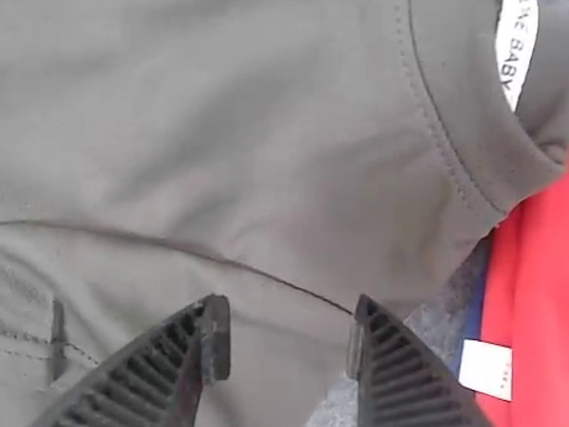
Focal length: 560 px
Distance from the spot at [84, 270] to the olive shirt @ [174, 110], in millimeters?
54 mm.
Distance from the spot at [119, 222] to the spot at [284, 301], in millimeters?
55 mm.
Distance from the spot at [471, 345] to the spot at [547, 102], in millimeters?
72 mm.
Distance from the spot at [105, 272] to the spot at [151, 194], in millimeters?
27 mm.
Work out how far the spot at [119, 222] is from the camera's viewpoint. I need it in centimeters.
16.1 cm.
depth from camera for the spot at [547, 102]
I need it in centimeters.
14.9 cm.
